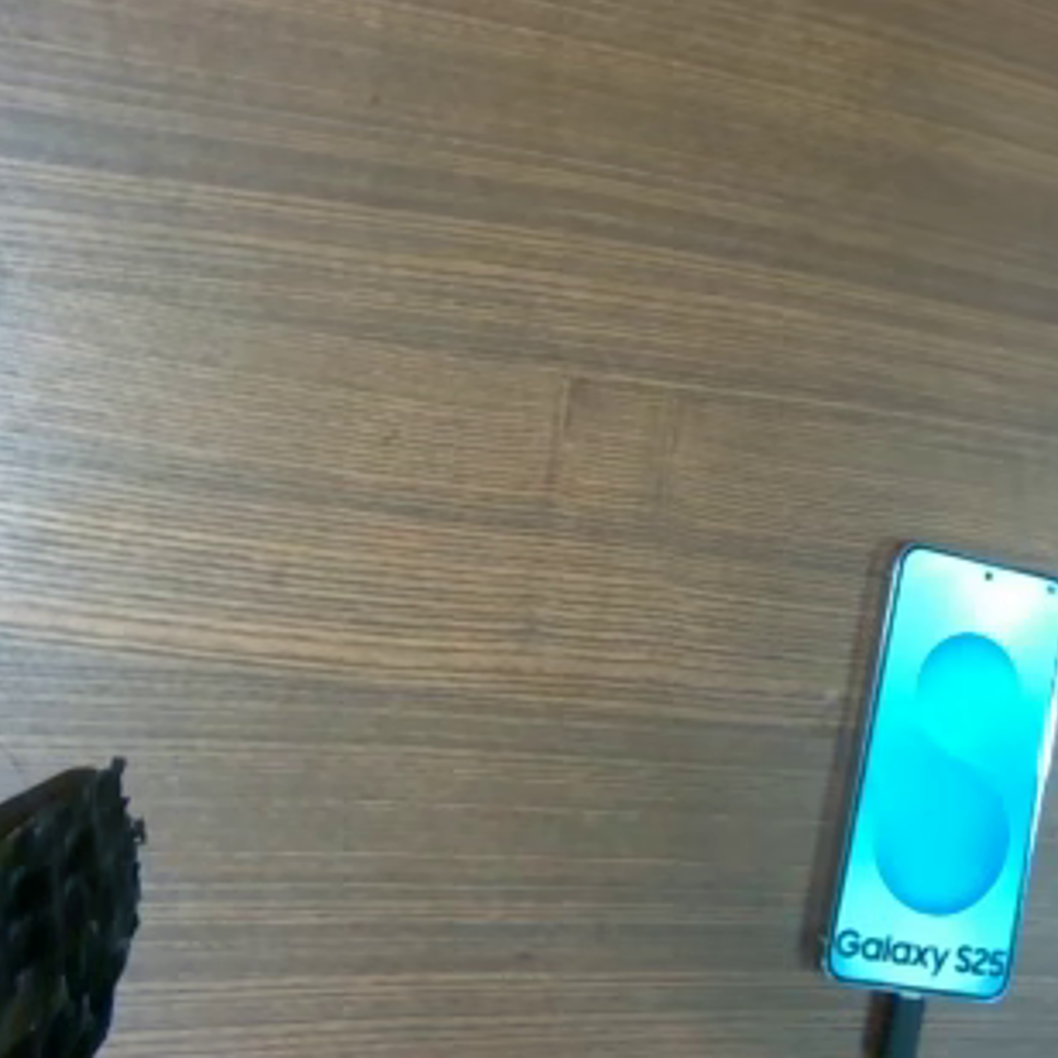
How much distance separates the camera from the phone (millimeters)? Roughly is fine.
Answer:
389 millimetres
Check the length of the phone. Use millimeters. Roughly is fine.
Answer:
145 millimetres
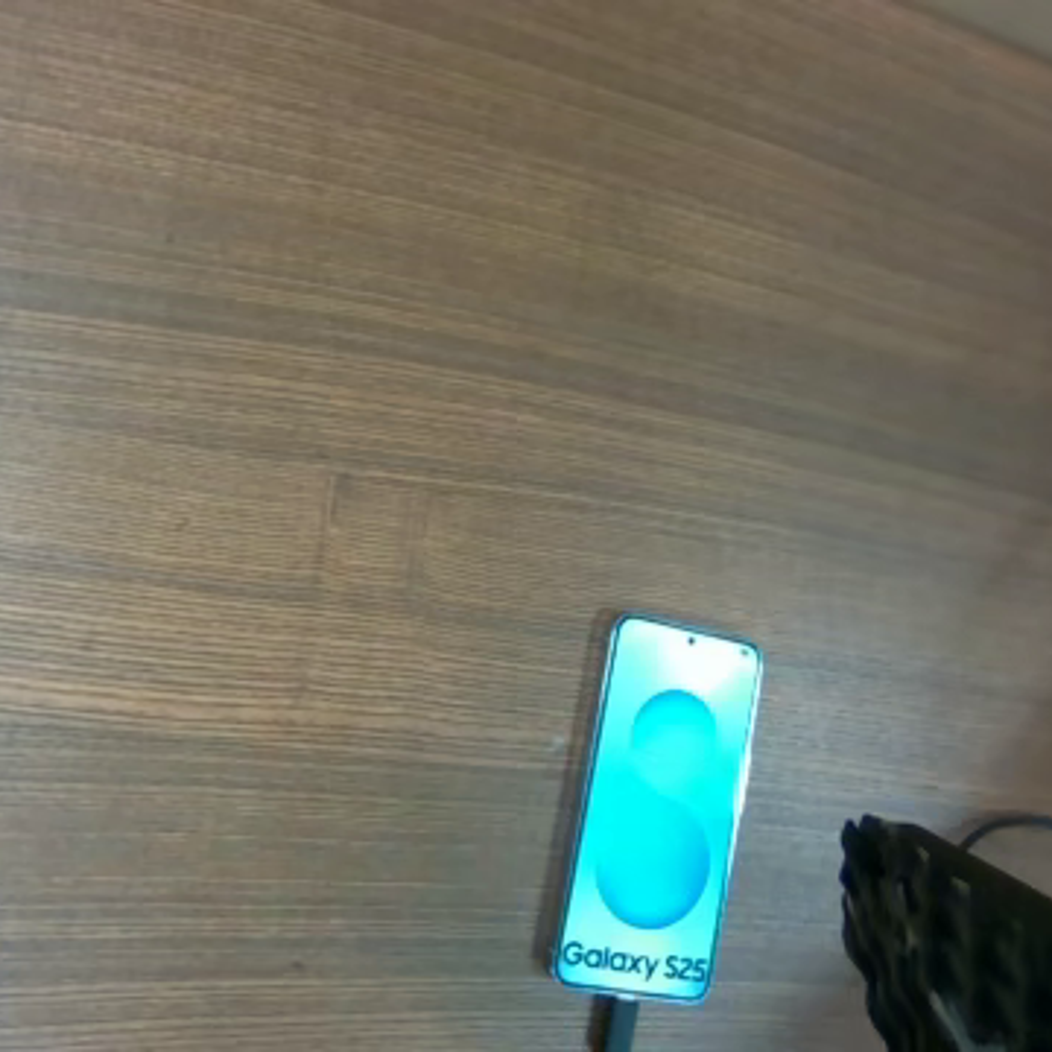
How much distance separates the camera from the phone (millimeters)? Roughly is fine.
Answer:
389 millimetres
